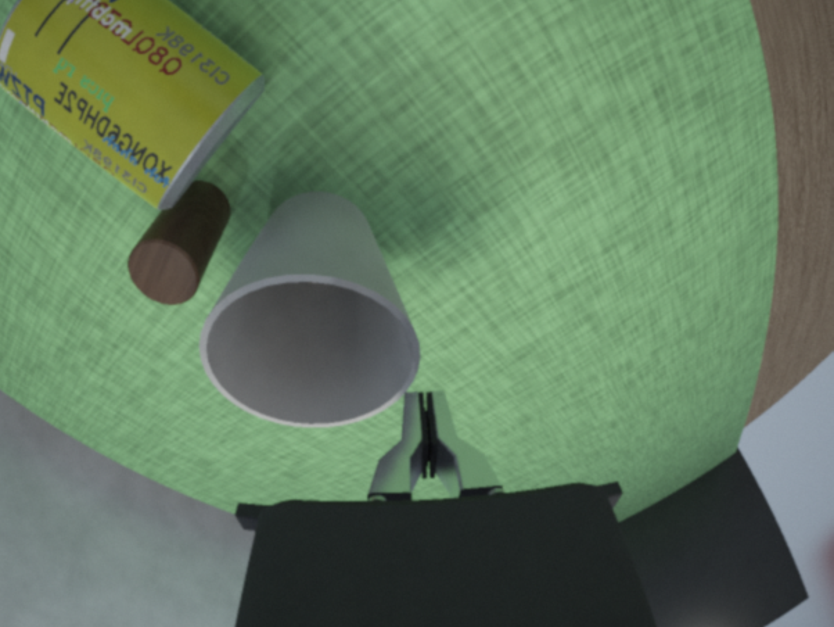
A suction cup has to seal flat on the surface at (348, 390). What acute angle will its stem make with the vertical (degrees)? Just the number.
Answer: 82
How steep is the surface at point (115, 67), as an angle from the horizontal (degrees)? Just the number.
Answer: 25
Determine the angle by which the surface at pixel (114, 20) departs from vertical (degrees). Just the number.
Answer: 44
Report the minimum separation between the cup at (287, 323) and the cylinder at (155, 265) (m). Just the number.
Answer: 0.013
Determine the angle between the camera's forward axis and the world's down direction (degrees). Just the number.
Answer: 42
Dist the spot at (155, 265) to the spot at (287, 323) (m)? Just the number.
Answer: 0.083
